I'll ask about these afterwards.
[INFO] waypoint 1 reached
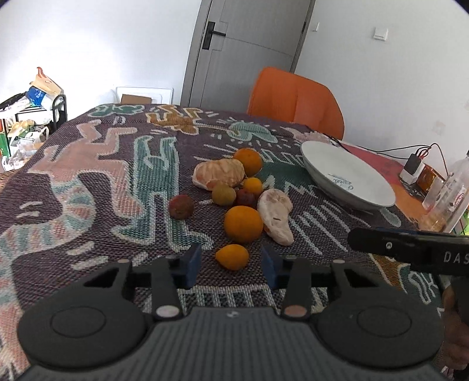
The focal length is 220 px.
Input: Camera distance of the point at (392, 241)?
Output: About 113 mm.
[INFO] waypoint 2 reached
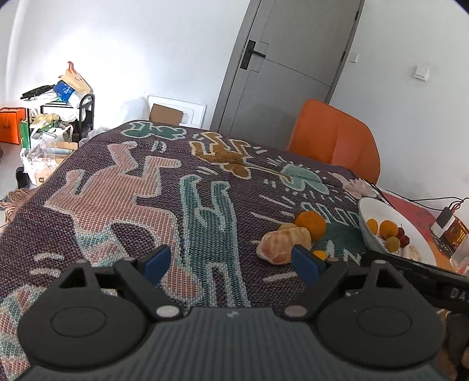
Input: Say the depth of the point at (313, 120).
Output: About 735 mm.
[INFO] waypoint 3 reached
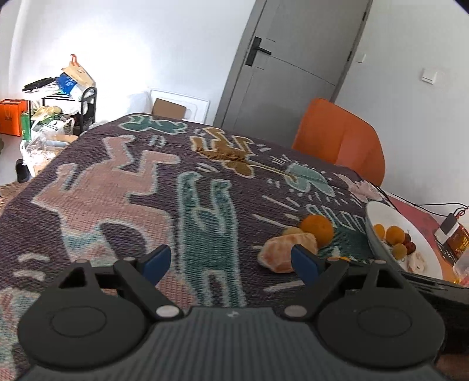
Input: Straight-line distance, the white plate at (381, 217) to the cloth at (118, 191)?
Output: About 422 mm.
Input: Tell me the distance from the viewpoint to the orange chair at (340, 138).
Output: About 782 mm.
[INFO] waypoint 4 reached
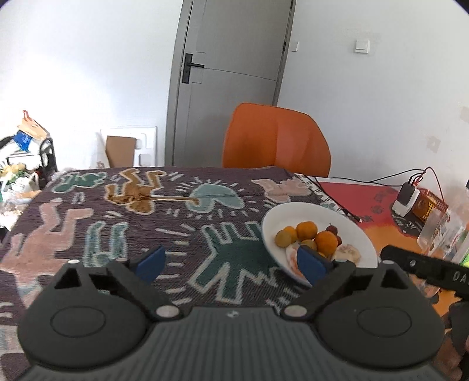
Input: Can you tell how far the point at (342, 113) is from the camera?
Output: About 1045 mm.
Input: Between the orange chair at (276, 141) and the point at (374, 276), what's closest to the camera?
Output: The point at (374, 276).
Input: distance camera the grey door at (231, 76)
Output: About 1510 mm.
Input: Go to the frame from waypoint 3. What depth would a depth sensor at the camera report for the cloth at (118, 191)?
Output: About 218 mm.
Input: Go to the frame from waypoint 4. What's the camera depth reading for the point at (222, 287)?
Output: About 262 mm.
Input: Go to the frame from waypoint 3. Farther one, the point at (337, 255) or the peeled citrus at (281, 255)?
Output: The point at (337, 255).
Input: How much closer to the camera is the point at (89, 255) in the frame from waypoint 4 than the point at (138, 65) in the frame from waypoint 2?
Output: 1060 mm.
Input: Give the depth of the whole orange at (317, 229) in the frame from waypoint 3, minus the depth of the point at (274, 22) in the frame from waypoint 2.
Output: -974 mm.
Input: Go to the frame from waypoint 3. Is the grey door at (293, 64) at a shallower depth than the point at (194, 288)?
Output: No.
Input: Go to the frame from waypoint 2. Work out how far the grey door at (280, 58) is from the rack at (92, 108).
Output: About 1534 mm.
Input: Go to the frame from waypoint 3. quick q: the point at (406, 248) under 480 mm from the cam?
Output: Yes.
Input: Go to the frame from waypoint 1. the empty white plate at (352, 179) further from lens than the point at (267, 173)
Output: Yes.
